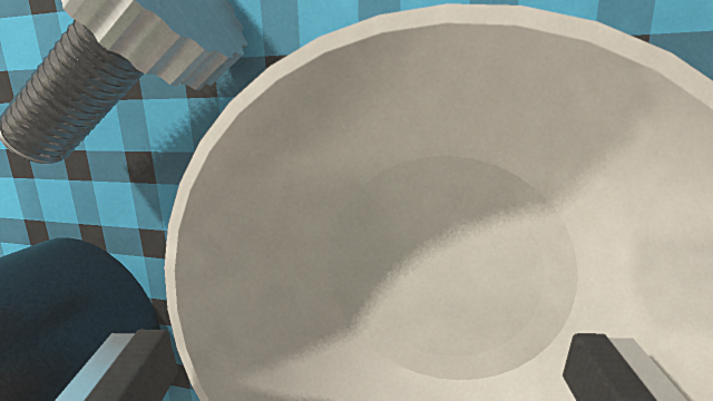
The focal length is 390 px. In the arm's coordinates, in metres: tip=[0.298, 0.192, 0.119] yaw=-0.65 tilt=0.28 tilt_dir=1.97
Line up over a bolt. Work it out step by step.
Bolt: at (106, 76)
Spot straight below the gripper: (392, 287)
Gap right in the picture ≈ -0.075 m
Gap up in the picture ≈ 0.065 m
Picture right, in the arm's axes = (cos(yaw), sin(yaw)) = (cos(-0.65), sin(-0.65)) = (0.796, -0.605)
Picture up, in the arm's axes = (-sin(yaw), cos(yaw)) = (0.605, 0.796)
Move = gap right × picture right + gap up × picture up = -0.075 × (0.796, -0.605) + 0.065 × (0.605, 0.796) = (-0.020, 0.097) m
Goal = tip + move = (0.298, 0.192) + (-0.020, 0.097) = (0.278, 0.289) m
Length of the move = √((-0.020)² + 0.097²) = 0.099 m
Lined up already (within 0.02 m)? 0.099 ≥ 0.02, so no
